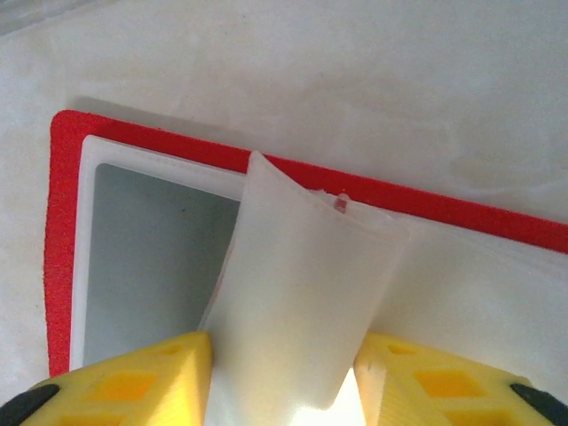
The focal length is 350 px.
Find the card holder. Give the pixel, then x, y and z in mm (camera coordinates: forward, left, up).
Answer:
(59, 240), at (107, 69, -7)

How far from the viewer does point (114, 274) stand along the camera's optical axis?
0.335ft

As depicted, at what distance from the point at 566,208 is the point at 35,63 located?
14.1 cm

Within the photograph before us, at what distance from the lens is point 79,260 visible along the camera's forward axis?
10.5cm

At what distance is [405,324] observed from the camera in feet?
0.285

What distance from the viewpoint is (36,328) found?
0.386 ft

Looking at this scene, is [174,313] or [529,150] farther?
[174,313]

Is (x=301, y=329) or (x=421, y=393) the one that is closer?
(x=421, y=393)

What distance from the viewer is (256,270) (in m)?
0.085

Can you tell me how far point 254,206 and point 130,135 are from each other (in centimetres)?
4.0

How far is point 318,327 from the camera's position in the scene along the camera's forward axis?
0.083 metres

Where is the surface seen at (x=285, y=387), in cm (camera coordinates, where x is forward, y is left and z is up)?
(8.8, 0.0, -4.3)

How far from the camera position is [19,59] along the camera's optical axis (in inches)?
3.81

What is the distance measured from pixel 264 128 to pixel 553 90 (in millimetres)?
65

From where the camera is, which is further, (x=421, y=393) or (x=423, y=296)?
(x=423, y=296)

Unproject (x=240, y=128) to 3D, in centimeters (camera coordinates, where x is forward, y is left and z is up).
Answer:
(8.9, 1.1, 2.3)

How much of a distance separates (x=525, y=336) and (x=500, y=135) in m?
0.047

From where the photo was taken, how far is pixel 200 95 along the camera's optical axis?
0.090 m
